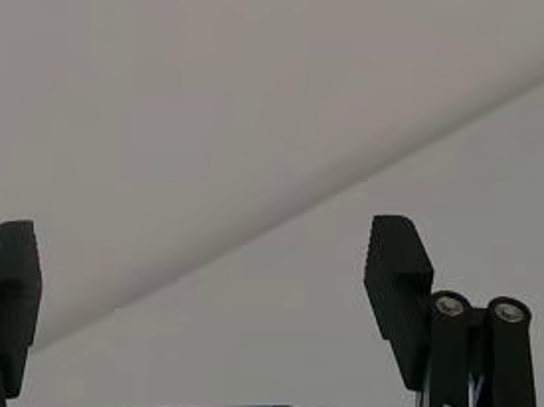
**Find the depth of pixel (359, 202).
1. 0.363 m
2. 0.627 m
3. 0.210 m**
1.

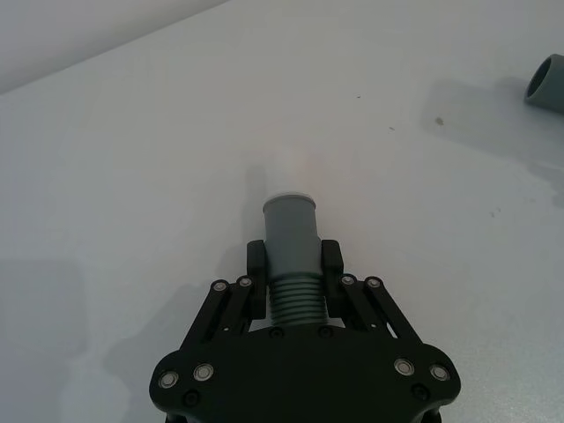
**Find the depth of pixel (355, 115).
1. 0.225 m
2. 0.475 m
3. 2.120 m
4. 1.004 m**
1.

